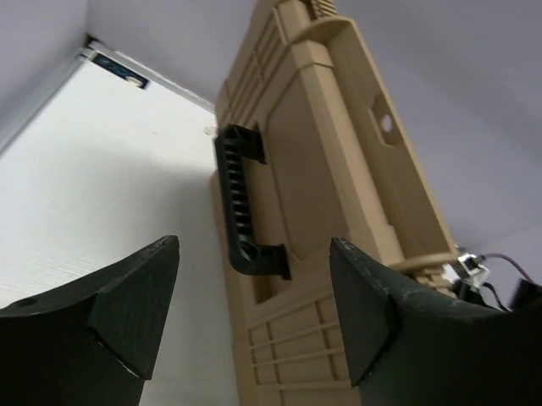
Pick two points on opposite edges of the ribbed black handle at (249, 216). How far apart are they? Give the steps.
Actual size ≈ 13.8 cm
Edges: (231, 125), (261, 275)
Size in the image = √((261 - 231)² + (275 - 125)²) = 153 px
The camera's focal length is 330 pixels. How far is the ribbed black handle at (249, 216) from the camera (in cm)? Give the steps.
Distance = focal length × actual size / size in the image = 330 × 13.8 / 153 = 29.8 cm
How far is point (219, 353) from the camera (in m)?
0.509
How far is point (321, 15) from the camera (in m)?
0.290
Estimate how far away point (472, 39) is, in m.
0.561
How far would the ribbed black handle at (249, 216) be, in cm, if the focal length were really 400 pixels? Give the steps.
Distance = focal length × actual size / size in the image = 400 × 13.8 / 153 = 36.1 cm
